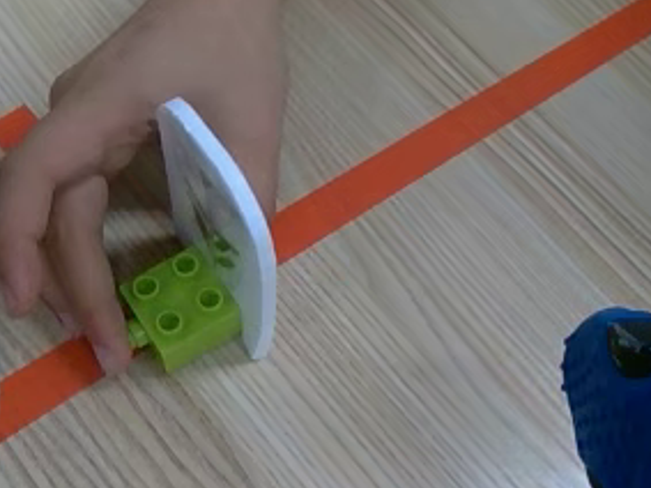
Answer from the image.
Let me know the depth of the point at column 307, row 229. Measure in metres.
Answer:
0.366 m
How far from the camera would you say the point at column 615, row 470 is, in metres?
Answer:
0.109 m
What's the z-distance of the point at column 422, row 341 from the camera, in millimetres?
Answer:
346 mm
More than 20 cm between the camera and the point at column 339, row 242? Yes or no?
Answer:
yes
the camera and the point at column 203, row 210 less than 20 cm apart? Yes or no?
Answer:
no
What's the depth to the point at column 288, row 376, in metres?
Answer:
0.333 m
